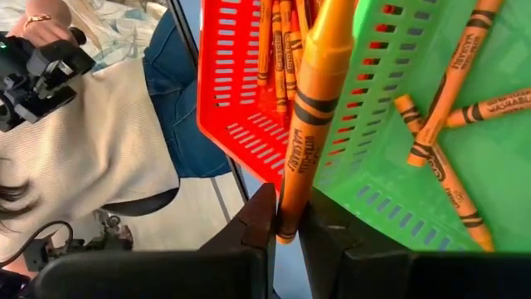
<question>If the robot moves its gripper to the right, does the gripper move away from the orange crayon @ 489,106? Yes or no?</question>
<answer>No.</answer>
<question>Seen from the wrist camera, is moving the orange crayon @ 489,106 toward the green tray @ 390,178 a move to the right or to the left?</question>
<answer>Left.</answer>
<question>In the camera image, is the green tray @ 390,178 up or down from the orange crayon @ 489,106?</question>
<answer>Down.</answer>
